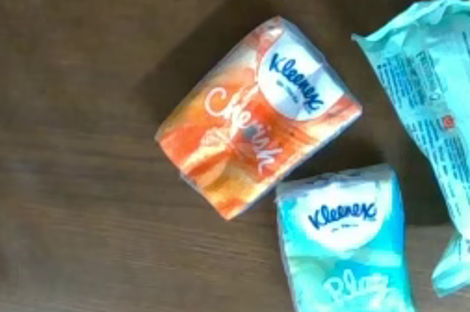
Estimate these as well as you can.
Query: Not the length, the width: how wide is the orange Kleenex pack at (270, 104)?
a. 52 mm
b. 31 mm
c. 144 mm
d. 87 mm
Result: a
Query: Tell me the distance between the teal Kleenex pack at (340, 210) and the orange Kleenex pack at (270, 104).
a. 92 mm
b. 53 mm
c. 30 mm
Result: b
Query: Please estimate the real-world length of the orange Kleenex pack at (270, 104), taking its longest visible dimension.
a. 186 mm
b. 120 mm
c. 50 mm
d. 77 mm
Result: d
